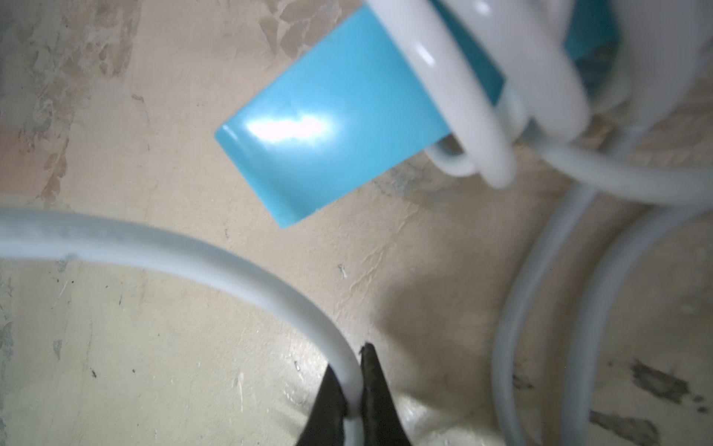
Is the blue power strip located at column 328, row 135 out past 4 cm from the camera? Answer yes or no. yes
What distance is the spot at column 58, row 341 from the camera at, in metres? 0.226 m, roughly.
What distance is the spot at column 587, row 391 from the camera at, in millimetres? The depth is 84 mm.
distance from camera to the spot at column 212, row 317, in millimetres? The spot at column 212, row 317 sits about 154 mm away.
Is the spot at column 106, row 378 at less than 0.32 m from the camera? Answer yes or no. yes
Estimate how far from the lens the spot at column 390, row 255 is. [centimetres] The spot at column 390, row 255 sits about 11.4 cm away.
